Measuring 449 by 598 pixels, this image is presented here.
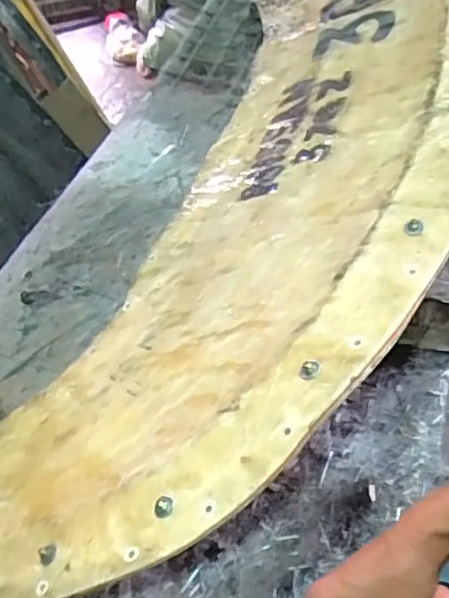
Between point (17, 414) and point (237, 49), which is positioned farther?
point (237, 49)

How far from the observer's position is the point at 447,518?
1.219 feet

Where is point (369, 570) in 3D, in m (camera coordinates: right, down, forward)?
(0.096, 0.180, 0.378)

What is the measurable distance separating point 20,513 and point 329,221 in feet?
1.359

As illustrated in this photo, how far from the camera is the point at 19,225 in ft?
5.882

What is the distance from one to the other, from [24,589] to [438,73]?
680 millimetres

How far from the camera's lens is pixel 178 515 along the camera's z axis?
46.2 centimetres

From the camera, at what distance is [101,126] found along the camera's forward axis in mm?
2296

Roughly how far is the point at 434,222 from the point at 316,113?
29.6 cm

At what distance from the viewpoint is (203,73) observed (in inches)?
48.06

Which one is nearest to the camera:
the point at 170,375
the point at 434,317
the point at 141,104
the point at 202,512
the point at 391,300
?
the point at 202,512

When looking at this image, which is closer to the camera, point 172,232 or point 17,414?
point 17,414

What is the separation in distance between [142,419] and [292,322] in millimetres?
167

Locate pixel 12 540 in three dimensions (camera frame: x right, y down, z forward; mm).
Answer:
(-195, 223, 538)

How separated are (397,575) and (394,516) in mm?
254

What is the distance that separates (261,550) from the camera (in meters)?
0.602

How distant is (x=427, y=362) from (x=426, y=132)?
280mm

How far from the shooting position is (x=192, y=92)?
1177mm

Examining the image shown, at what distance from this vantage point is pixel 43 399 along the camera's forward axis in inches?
25.44

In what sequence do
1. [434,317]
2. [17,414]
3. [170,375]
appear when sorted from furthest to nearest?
1. [434,317]
2. [17,414]
3. [170,375]

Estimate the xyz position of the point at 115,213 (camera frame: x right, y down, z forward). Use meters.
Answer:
(-0.171, -0.133, 0.963)

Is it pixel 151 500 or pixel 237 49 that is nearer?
pixel 151 500

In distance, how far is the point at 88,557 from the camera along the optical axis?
18.76 inches
